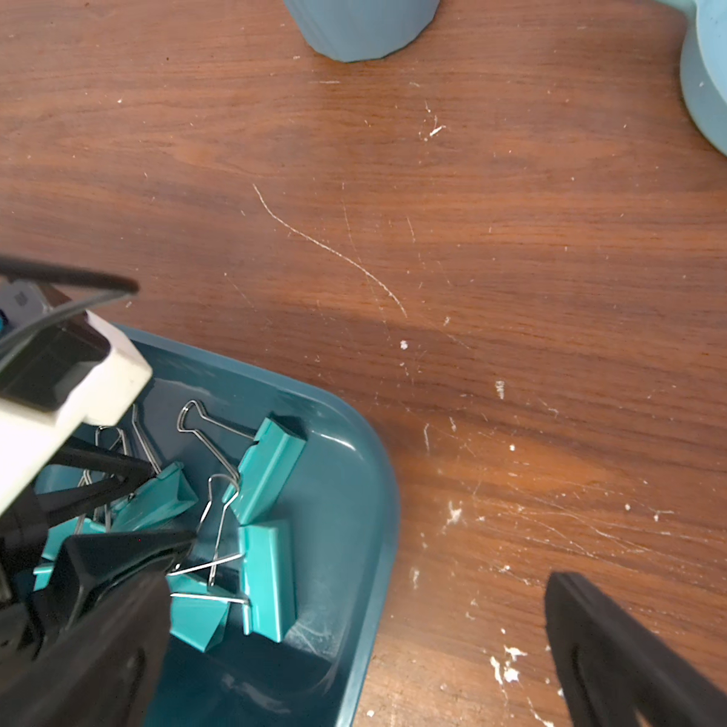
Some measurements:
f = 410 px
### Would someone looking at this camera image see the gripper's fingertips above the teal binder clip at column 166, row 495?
No.

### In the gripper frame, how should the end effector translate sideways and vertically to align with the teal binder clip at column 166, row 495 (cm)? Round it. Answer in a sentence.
To center the teal binder clip at column 166, row 495 on the tool axis, the gripper moves 10 cm left and 8 cm down.

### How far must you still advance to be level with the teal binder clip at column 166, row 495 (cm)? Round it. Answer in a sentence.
Depth-wise, along the approach, the teal binder clip at column 166, row 495 lies in front of the fingers by 12 cm.

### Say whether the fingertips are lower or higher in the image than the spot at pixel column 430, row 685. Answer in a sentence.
In the image, the fingertips appear higher than the spot at pixel column 430, row 685.

